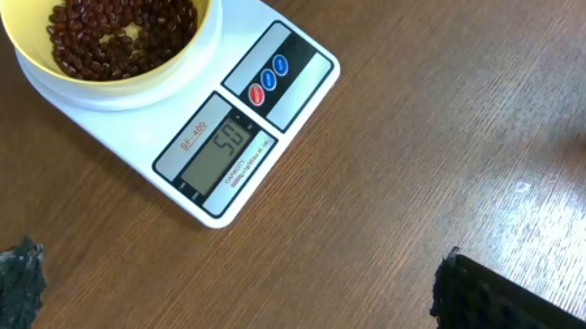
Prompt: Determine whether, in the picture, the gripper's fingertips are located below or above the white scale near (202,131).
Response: below

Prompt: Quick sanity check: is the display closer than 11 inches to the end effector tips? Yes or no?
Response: yes

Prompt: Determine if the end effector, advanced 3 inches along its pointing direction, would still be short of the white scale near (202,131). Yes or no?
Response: yes

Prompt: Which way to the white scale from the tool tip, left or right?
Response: left

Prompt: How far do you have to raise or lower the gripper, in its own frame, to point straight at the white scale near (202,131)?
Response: down 2.2 inches

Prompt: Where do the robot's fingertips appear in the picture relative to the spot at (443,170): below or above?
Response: below

